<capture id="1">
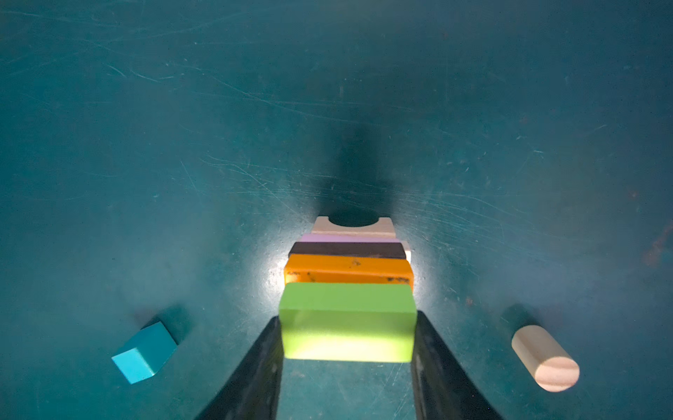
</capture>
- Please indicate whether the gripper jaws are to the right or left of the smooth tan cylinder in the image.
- left
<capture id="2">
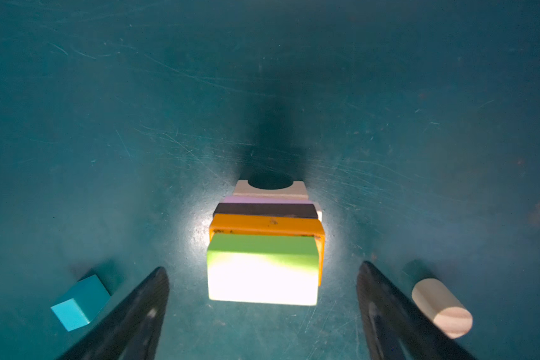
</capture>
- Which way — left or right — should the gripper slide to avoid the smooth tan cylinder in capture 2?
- left
